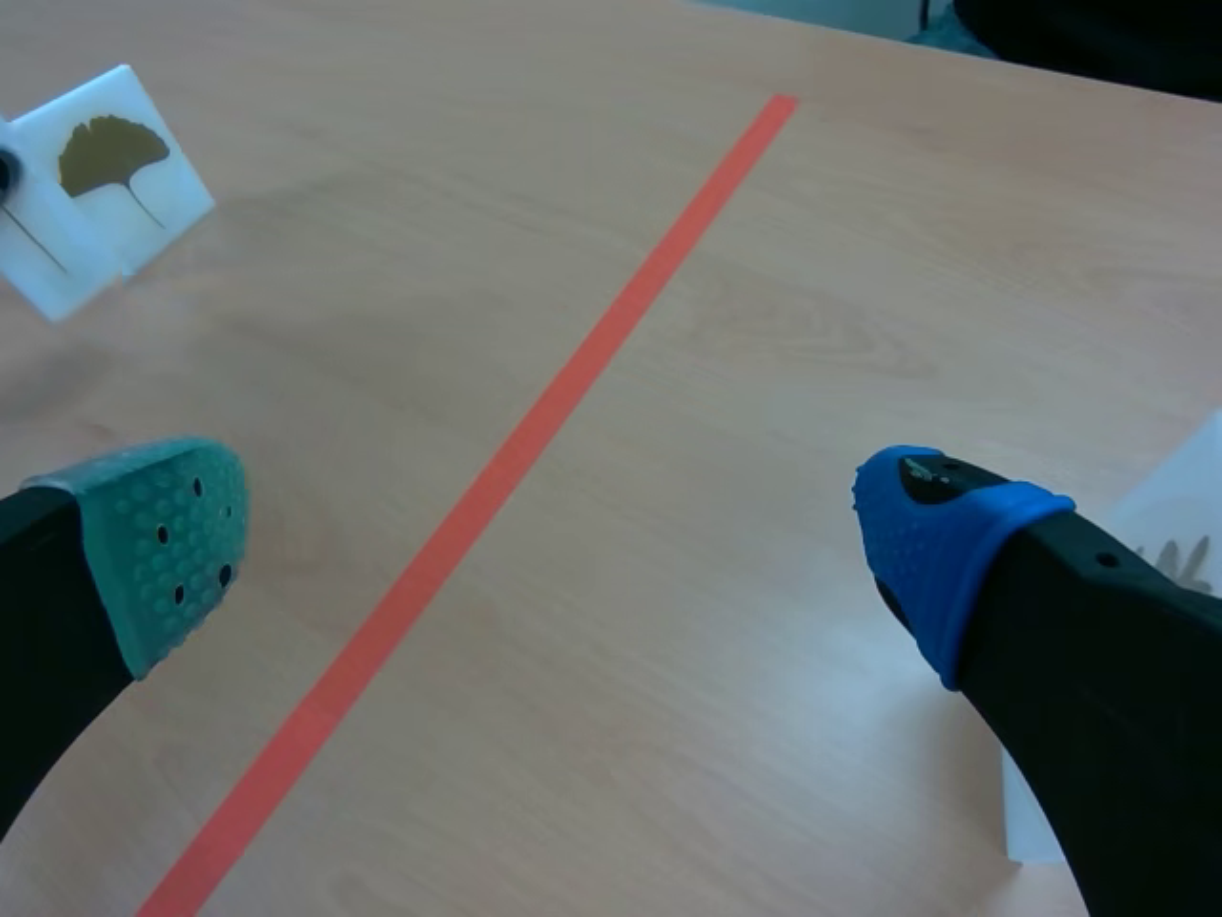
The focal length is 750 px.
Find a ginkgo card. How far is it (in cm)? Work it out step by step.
Position in the image: (100, 138)
Opposite edges: (70, 199), (170, 135)
Size in pixels = √((170 - 70)² + (199 - 135)²) = 119 px
True size ≈ 7.0 cm
Depth = focal length × true size / size in pixels = 750 × 7.0 / 119 = 44.1 cm
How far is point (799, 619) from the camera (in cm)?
32.3
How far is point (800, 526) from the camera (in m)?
0.347
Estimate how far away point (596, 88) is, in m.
0.549
